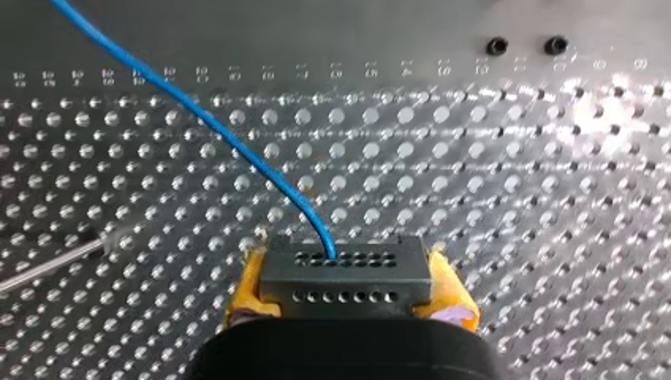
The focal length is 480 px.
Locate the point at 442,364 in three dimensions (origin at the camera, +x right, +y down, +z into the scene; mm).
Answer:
(17, 26, 78)

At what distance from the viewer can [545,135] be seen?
0.263m

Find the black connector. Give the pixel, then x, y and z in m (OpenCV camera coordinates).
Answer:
(348, 269), at (0.003, 0.017, 0.122)

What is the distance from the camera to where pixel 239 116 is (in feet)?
0.932

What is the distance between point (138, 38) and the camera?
282 mm

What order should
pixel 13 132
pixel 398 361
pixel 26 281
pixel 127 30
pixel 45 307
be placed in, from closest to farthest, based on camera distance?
1. pixel 398 361
2. pixel 26 281
3. pixel 127 30
4. pixel 13 132
5. pixel 45 307

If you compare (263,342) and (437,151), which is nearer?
(263,342)

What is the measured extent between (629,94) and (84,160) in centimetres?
32.0

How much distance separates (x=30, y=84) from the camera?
0.978 ft

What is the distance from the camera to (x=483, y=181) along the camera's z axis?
273 mm

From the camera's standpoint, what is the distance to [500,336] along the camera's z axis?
0.959ft

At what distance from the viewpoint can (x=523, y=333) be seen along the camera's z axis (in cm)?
29.1

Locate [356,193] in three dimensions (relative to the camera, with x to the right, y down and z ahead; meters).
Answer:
(0.012, -0.006, 0.285)

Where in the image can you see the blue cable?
[217, 125]

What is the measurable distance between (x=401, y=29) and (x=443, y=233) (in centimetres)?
11.9

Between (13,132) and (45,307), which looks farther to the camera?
(45,307)

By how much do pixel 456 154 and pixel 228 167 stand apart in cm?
13.6

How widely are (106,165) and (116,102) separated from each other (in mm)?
41

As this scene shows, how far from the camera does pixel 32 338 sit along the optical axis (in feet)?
1.115

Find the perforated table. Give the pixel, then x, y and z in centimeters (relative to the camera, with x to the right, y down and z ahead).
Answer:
(513, 197), at (10.0, -0.4, 27.3)
